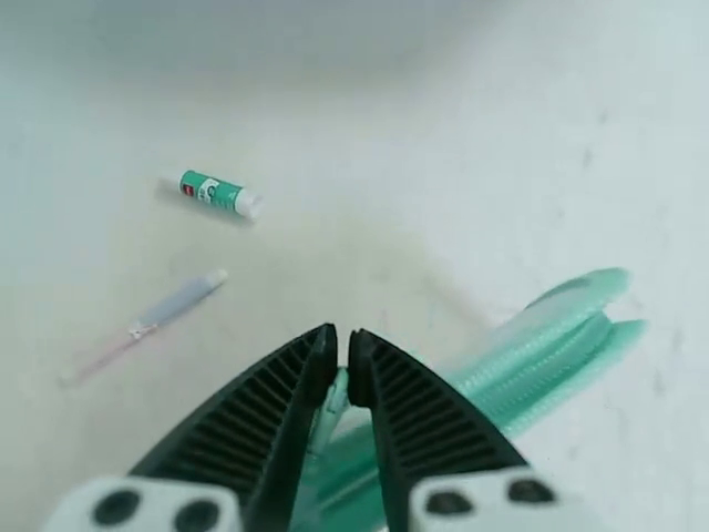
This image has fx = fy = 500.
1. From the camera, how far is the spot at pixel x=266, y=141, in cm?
around 37.2 centimetres
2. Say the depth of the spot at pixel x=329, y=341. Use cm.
around 13.4 centimetres
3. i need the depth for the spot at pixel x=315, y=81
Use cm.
around 37.3 centimetres
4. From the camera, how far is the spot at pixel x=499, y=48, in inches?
around 13.7 inches
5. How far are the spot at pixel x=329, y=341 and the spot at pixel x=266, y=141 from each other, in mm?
around 267 millimetres
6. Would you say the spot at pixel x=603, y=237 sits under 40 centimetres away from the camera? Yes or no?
yes
